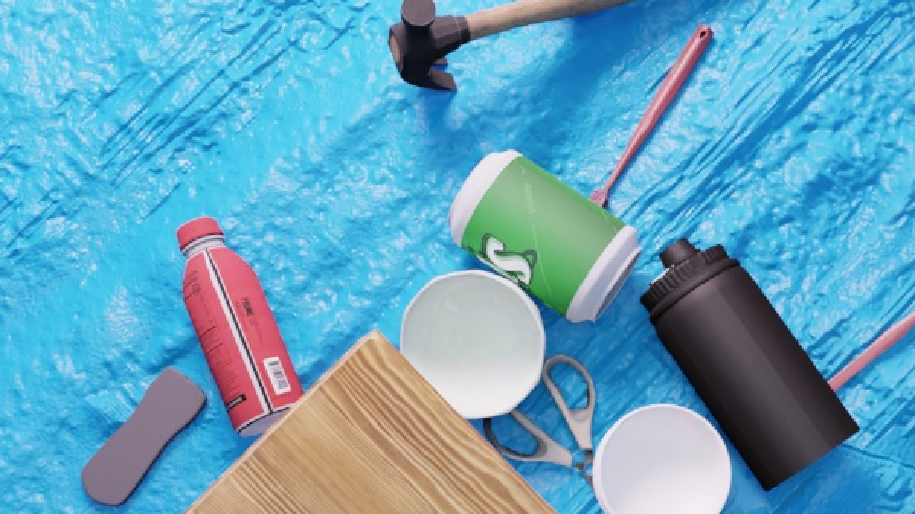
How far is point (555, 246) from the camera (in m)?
1.058
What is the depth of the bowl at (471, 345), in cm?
109.8
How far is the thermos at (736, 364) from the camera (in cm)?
107.7
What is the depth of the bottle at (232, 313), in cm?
112.2
